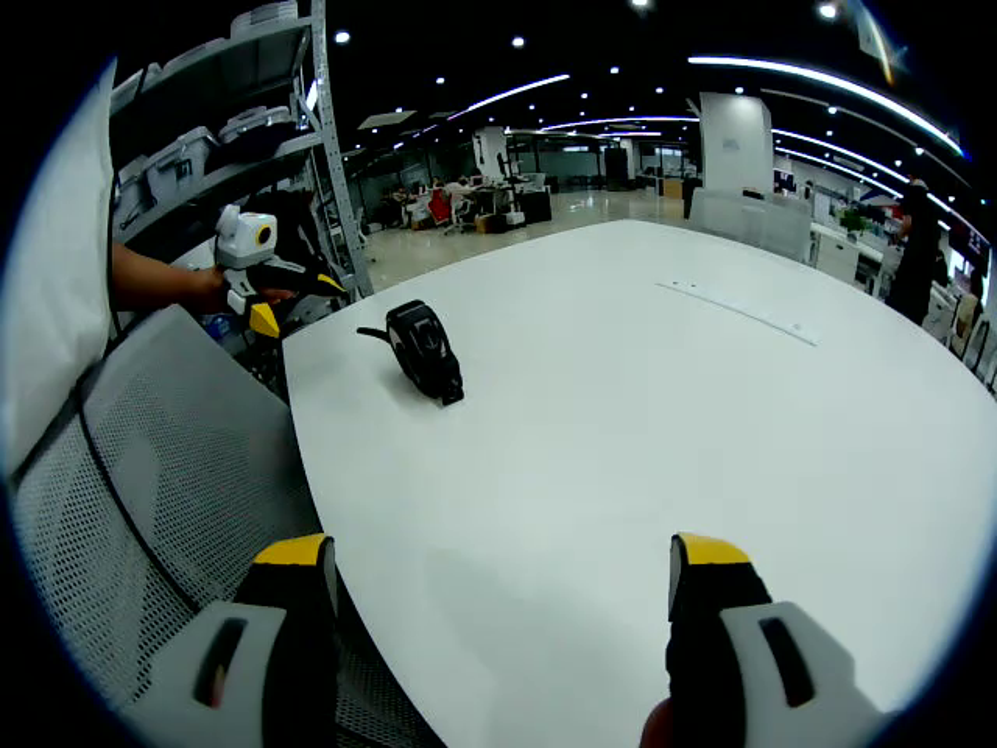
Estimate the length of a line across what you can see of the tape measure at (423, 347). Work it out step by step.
Actual span: about 10.5 cm
Edge pixels: (387, 313), (462, 384)
Span in the image = sqrt((462 - 387)^2 + (384 - 313)^2) = 103 px
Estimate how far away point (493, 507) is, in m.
0.222
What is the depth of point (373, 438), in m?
0.294
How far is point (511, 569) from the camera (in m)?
0.183
